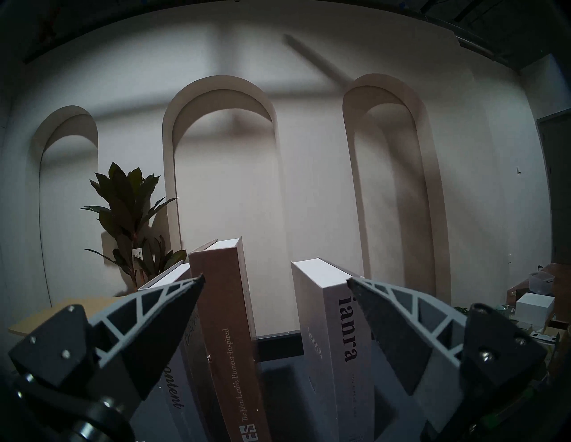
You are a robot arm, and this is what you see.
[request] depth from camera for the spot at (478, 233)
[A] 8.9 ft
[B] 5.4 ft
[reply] B
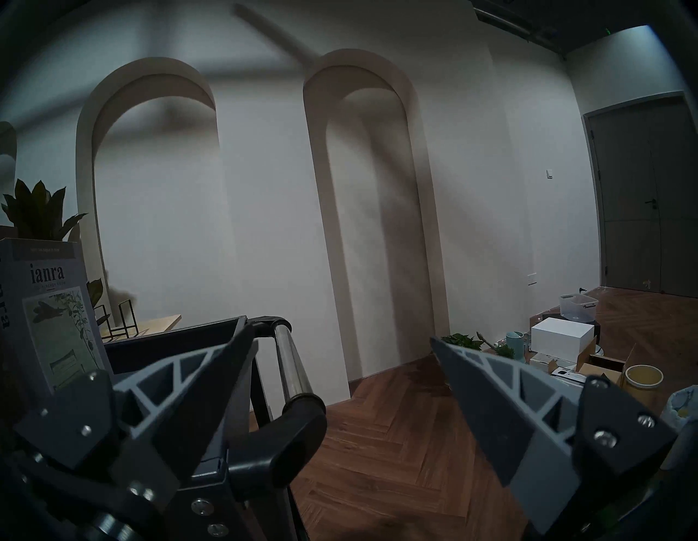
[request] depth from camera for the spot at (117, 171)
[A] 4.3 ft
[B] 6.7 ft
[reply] A
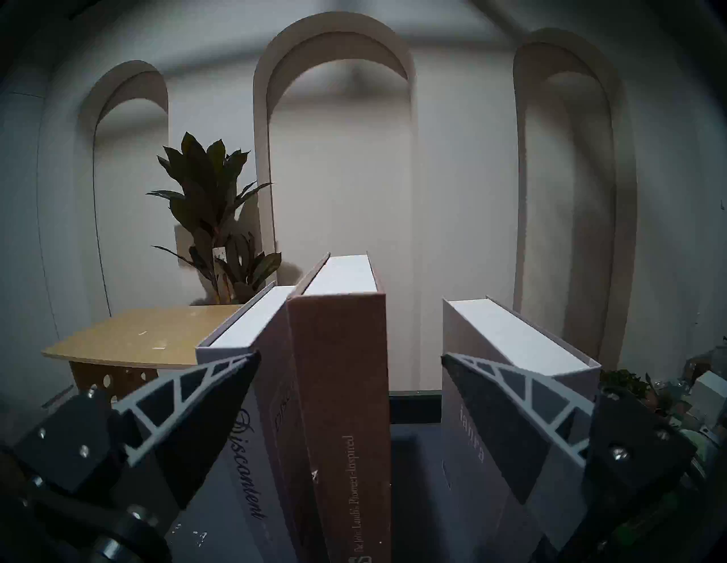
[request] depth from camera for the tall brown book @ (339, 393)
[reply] 0.4 ft
